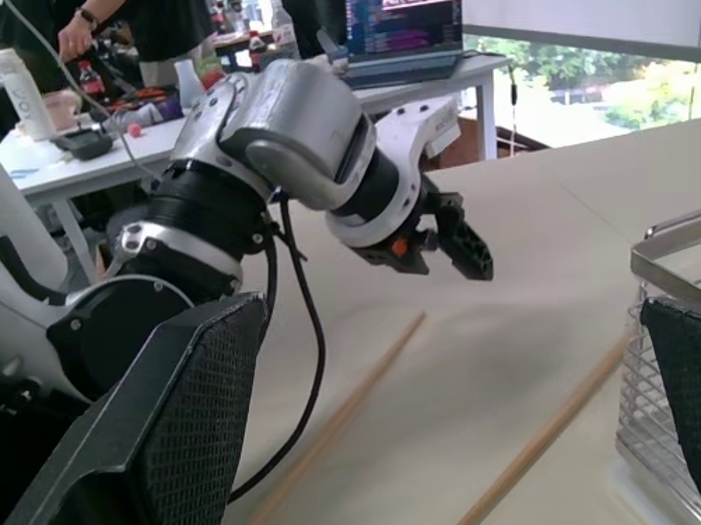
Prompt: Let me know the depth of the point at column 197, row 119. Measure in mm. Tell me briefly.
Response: The point at column 197, row 119 sits about 316 mm away.

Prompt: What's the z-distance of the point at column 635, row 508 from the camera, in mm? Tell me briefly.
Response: Looks like 277 mm.

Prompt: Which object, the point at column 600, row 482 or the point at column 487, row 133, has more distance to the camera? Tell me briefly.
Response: It would be the point at column 487, row 133.

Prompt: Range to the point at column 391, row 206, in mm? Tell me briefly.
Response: It's about 327 mm away.

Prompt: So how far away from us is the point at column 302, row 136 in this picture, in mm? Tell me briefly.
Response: The point at column 302, row 136 sits about 273 mm away.

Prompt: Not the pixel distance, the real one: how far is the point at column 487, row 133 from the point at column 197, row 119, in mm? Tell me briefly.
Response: Just about 1216 mm.

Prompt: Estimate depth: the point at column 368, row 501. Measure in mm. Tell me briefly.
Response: Depth: 311 mm.

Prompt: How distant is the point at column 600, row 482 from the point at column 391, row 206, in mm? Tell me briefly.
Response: Estimated: 195 mm.

